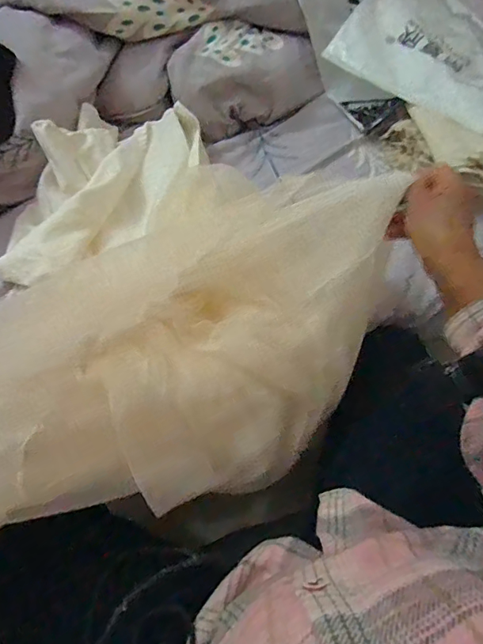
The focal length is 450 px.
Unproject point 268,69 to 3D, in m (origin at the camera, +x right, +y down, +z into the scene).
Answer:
(0.041, -0.377, 0.674)

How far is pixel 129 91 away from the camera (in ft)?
2.285

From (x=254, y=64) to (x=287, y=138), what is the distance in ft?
0.389

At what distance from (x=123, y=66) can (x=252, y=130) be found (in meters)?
0.214

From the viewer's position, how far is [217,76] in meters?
0.666

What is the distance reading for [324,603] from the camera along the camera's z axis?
26.1cm

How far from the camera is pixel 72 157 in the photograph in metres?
0.620

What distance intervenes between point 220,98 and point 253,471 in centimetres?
55.5

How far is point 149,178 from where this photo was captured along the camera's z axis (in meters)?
0.661

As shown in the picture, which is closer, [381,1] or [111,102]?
[111,102]

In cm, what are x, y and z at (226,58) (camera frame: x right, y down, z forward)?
(-2.2, -38.8, 66.8)

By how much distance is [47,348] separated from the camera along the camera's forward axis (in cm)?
46.4

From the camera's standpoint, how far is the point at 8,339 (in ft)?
1.556

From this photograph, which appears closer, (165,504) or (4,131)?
(165,504)

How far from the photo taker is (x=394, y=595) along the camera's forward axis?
0.826 ft

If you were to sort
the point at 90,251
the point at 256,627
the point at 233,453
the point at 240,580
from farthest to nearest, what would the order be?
the point at 90,251 > the point at 233,453 > the point at 240,580 > the point at 256,627

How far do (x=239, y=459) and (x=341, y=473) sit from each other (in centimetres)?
16.9

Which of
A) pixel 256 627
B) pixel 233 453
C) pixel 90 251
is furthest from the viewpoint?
pixel 90 251

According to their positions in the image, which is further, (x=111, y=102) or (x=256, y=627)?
(x=111, y=102)

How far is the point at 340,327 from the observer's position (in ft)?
1.631

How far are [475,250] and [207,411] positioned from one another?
0.300 meters

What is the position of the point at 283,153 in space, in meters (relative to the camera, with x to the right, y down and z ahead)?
(0.069, -0.273, 0.728)

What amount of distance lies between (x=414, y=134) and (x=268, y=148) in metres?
0.223
